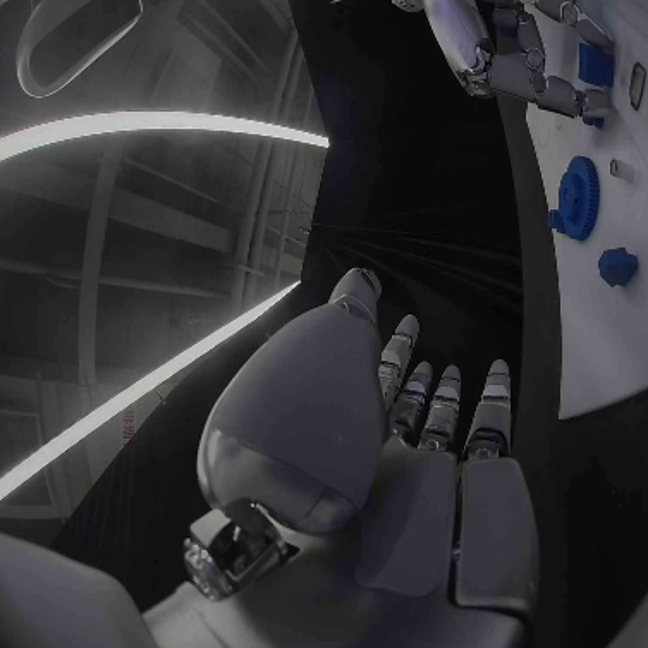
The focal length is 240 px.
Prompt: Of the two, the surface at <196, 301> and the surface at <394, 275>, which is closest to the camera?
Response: The surface at <394, 275> is in front.

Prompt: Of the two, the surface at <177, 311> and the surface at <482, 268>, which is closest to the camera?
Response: The surface at <482, 268> is in front.

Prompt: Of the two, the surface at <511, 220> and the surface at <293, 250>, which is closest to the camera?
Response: The surface at <511, 220> is in front.

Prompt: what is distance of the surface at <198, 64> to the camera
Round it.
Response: That's 1.6 metres.

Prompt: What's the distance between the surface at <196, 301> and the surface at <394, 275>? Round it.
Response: Roughly 2.0 metres.

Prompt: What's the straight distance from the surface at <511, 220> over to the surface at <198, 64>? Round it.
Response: ~2.8 metres

